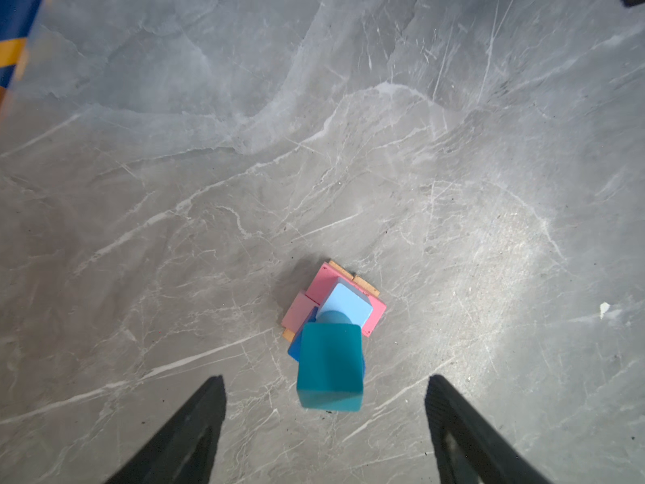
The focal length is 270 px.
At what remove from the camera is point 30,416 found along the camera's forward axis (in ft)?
0.888

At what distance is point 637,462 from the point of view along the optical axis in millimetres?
232

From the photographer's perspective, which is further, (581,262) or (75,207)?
(75,207)

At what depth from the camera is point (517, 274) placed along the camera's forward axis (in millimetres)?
237

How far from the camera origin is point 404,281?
0.243 meters

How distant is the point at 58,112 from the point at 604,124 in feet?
1.650

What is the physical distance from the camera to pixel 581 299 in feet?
0.766

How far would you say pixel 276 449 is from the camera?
9.99 inches

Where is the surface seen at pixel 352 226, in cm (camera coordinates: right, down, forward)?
(2.7, -1.3, 24.6)

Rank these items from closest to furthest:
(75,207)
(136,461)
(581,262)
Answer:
1. (136,461)
2. (581,262)
3. (75,207)

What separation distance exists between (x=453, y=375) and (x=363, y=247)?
0.133 meters

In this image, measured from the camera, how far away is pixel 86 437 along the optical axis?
10.50 inches

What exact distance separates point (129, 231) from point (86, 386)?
0.146 m

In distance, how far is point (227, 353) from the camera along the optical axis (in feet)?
0.839

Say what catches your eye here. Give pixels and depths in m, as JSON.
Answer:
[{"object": "turned teal cube", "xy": [330, 368], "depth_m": 0.135}]

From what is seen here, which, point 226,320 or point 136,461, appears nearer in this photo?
point 136,461

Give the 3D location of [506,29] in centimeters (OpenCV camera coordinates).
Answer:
(16.3, -17.6, 23.4)

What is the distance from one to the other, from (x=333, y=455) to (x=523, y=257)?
0.781ft
